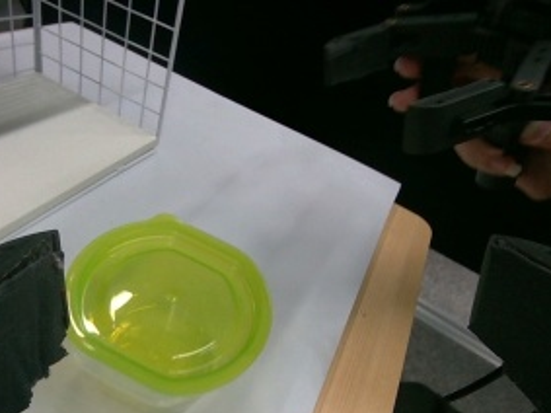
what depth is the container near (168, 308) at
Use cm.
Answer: 22.0 cm.
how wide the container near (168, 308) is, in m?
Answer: 0.101 m.
